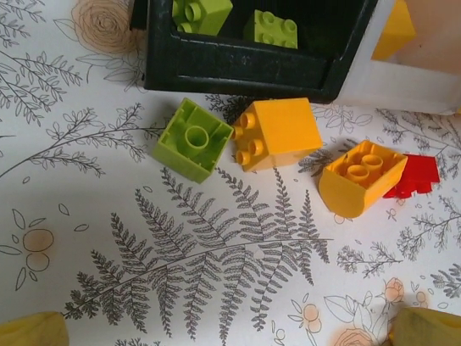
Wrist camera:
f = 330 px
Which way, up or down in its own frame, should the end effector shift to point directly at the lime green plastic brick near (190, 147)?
Up
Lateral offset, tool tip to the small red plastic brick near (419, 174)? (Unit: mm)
130 mm to the right
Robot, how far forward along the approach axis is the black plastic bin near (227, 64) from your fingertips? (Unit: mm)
117 mm
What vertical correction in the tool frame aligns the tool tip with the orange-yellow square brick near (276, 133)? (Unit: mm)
27 mm up
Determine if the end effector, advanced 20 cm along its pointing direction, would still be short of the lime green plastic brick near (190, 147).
No
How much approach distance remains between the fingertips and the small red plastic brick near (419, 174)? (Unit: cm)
13.9 cm
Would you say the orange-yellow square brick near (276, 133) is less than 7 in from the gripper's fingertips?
Yes
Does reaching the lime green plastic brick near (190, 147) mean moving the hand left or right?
Left
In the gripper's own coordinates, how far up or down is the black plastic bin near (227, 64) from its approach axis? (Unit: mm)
63 mm up
